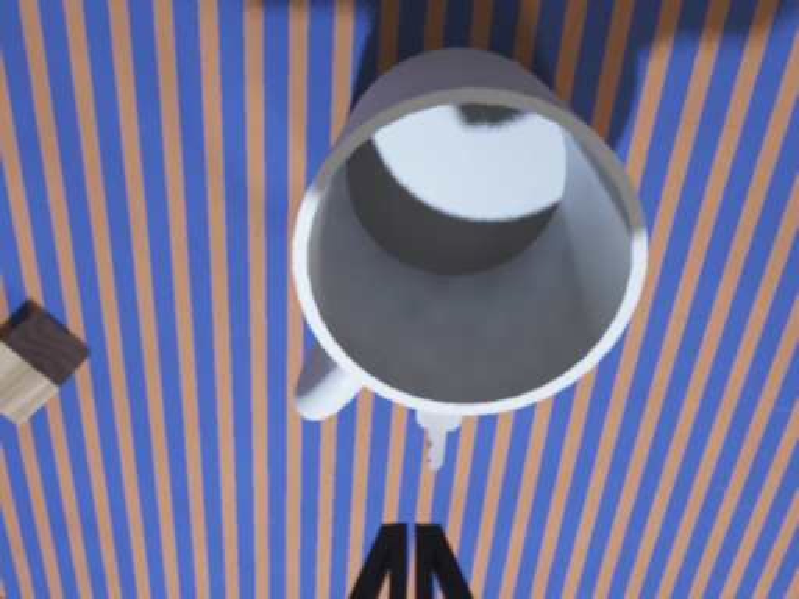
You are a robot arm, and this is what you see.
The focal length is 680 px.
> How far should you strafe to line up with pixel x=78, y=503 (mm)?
Probably 146 millimeters left.
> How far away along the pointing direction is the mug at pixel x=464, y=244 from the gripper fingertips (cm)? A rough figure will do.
14 centimeters.
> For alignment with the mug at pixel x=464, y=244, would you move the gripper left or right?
It's right for the mug at pixel x=464, y=244.
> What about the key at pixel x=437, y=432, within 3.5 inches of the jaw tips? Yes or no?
no
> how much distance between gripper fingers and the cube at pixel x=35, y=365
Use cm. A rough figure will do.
I estimate 19 centimeters.
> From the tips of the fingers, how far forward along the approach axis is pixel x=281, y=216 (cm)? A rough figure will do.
14 centimeters ahead.
